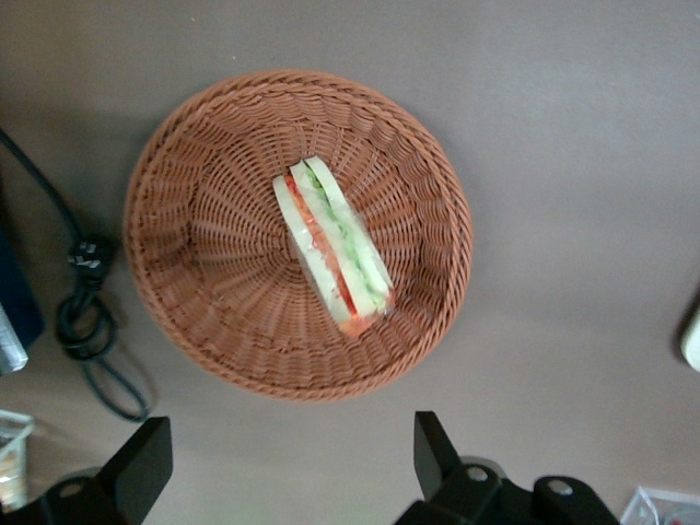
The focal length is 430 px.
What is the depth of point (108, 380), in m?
0.475
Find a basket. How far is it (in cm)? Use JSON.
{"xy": [198, 230], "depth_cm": 39.5}
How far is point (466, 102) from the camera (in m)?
0.358
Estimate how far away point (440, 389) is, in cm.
46.2
